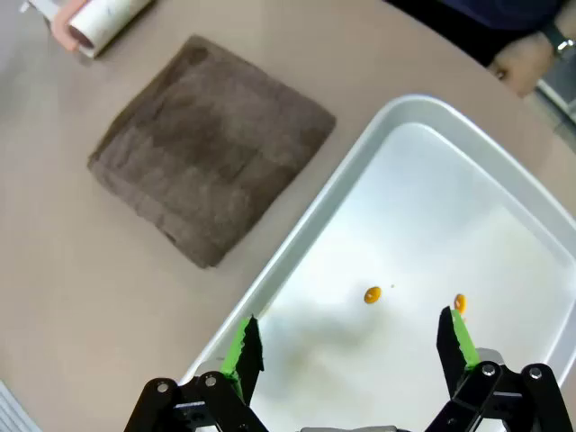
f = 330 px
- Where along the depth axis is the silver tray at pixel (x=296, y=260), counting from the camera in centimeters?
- roughly 24.1 centimetres
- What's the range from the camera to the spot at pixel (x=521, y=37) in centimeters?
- roughly 30.0 centimetres
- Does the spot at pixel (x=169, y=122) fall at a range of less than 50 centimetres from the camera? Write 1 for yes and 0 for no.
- 1
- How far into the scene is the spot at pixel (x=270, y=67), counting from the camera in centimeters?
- roughly 27.4 centimetres
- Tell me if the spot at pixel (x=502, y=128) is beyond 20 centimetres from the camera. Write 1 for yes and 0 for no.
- 1
